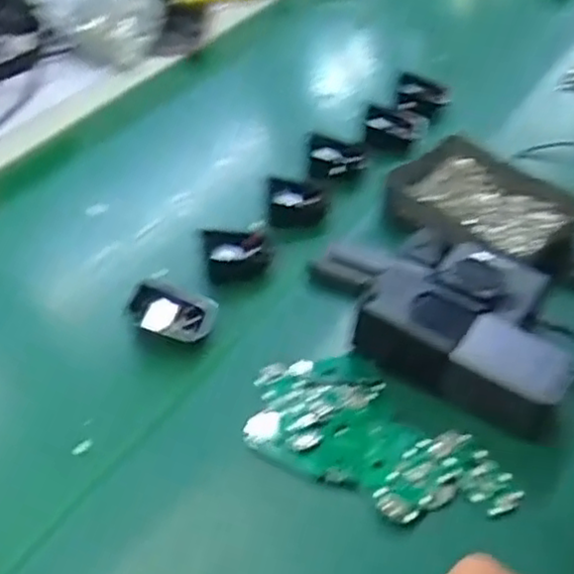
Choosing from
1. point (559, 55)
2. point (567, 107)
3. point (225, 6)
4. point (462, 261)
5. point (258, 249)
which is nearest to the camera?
point (462, 261)

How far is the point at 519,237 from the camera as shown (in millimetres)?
660

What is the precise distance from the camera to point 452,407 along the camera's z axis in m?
0.55

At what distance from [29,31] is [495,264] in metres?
0.74

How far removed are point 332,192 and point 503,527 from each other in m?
0.36

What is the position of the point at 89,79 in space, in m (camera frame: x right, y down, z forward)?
(-0.282, -0.296, 1.008)

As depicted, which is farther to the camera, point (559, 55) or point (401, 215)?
point (559, 55)

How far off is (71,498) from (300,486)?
812 millimetres

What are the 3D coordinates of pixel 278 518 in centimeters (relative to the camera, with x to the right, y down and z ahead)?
(-0.6, 15.9, 49.1)

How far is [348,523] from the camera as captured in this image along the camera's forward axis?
1.601 feet

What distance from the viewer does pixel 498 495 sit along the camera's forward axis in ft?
1.64

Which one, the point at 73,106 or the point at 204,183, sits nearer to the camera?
the point at 73,106

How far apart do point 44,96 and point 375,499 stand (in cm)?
79.8

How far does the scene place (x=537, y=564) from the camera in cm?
49.6

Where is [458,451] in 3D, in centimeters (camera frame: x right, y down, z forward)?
(12.1, 11.7, 51.4)

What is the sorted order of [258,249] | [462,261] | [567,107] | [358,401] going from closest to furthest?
[358,401], [462,261], [258,249], [567,107]

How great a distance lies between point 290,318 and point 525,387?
203 millimetres

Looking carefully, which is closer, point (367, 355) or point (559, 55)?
point (367, 355)

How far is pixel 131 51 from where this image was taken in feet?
3.40

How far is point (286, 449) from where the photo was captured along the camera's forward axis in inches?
20.17

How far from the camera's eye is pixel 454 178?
2.406 feet

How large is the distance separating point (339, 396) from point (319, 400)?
0.051 ft

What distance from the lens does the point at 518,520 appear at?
0.49 metres
